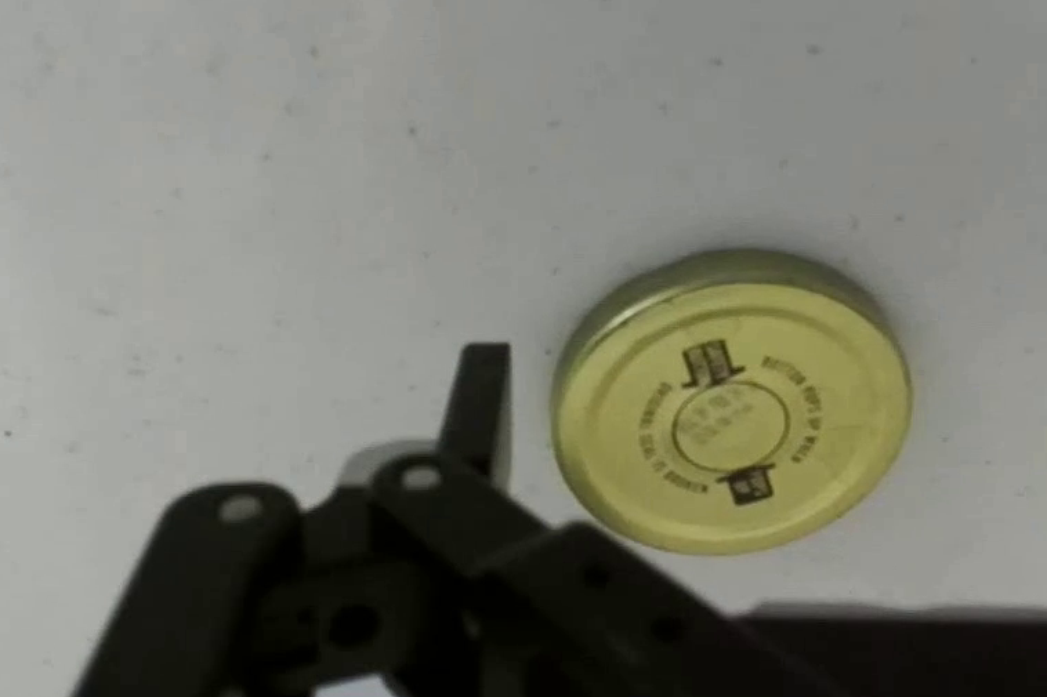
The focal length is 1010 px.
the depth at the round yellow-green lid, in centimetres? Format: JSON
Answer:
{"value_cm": 18.3}
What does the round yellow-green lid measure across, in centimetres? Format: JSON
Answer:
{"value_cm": 6.5}
